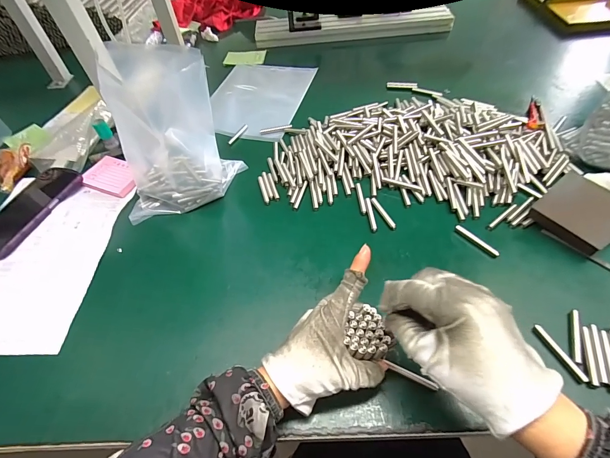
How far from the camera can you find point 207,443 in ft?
0.79

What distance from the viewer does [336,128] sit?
566 millimetres

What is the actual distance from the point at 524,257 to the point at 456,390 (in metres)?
0.26

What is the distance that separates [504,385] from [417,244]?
23.2cm

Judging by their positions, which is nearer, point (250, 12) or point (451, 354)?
point (451, 354)

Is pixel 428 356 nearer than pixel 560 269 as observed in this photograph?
Yes

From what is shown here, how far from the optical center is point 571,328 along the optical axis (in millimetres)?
333

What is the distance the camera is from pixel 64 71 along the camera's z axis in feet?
2.69

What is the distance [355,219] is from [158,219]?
29.2 cm

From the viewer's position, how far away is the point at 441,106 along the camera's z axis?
574 millimetres

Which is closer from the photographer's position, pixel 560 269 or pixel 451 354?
pixel 451 354

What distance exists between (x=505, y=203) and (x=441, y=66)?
0.47m

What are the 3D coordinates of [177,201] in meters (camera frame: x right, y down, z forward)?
(-0.186, -0.040, 0.475)

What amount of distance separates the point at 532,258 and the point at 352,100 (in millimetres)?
431

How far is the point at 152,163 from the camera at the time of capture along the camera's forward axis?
461 millimetres

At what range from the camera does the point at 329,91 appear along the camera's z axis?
2.276ft

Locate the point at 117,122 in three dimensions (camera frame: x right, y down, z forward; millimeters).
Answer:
(-238, -136, 414)

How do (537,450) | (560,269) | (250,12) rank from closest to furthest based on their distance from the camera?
(537,450) < (560,269) < (250,12)

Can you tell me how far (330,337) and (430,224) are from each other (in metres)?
0.23

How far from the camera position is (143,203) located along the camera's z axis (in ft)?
1.62

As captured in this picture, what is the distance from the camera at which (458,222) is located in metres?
0.43

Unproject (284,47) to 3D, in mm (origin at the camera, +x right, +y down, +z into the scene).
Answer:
(-54, -466, 838)

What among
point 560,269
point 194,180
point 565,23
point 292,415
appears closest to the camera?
point 292,415
